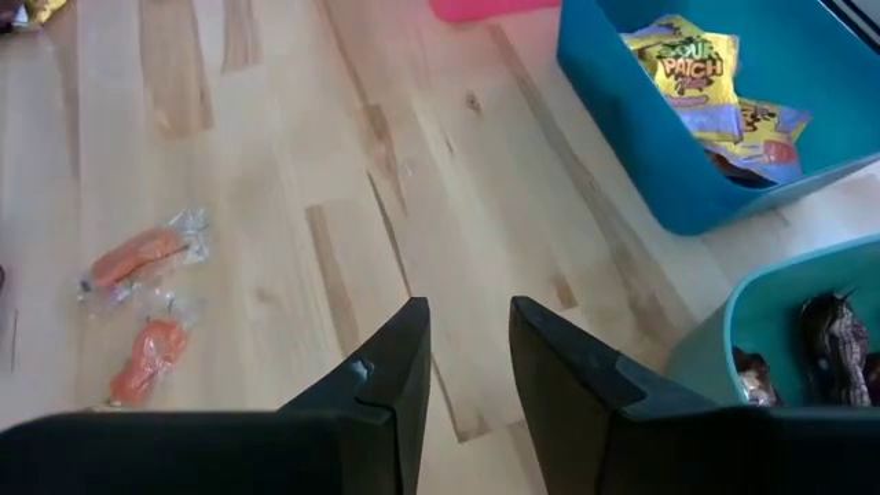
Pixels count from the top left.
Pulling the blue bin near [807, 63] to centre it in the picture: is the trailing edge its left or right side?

right

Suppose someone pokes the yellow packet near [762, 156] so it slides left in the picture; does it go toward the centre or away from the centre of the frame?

toward the centre

